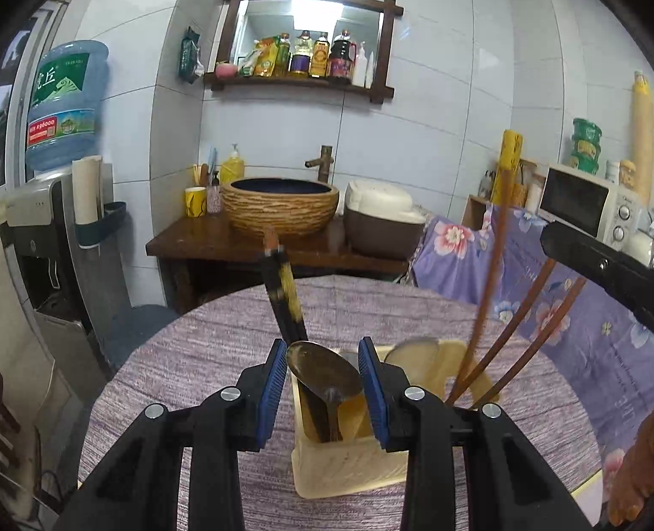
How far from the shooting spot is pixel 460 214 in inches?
46.73

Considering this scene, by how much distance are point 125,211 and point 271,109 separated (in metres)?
0.677

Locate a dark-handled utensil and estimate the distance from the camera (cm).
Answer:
[286, 299], 13.2 cm

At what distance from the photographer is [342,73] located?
76.7cm

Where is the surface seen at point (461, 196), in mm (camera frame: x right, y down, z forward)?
(670, -349, 1145)

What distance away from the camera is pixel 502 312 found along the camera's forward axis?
80.1cm

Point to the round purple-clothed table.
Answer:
[195, 359]

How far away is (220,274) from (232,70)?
2.755 ft

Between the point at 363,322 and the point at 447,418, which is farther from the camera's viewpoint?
the point at 363,322

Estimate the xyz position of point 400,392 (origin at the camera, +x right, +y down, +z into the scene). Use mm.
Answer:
(25, 42, 77)

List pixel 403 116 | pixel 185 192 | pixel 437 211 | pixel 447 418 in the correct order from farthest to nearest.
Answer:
pixel 437 211 → pixel 403 116 → pixel 185 192 → pixel 447 418

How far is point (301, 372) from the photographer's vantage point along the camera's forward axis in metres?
0.112

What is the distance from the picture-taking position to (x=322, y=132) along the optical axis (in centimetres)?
97.7

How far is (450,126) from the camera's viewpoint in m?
0.986

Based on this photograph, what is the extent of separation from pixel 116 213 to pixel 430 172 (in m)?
1.224

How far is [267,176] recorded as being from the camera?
1.036 m

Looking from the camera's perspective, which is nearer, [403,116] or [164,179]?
[164,179]

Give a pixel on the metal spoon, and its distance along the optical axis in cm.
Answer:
(324, 372), 11.3 cm

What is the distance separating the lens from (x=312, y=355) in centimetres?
11.5

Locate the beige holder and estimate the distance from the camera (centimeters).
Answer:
(348,465), 12.9 centimeters

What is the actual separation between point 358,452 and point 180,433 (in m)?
0.102
